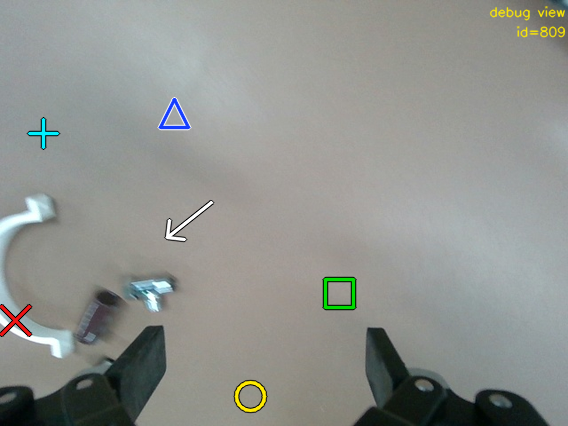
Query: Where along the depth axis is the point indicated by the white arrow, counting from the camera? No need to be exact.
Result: Depth: 417 millimeters.
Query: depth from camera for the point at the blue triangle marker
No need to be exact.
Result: 394 millimeters from the camera.
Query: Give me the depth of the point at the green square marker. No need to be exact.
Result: I'd say 414 millimeters.
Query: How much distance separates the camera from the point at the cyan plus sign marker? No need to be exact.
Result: Looks like 407 millimeters.
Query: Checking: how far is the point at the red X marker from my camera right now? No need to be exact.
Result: Looks like 431 millimeters.
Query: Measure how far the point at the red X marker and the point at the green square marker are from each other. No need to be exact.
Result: Around 409 millimeters.
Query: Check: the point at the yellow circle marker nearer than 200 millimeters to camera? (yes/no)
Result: no
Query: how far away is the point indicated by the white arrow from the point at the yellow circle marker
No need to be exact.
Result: My estimate is 230 millimeters.
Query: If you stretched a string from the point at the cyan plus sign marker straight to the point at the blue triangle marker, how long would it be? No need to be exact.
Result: Looks like 163 millimeters.
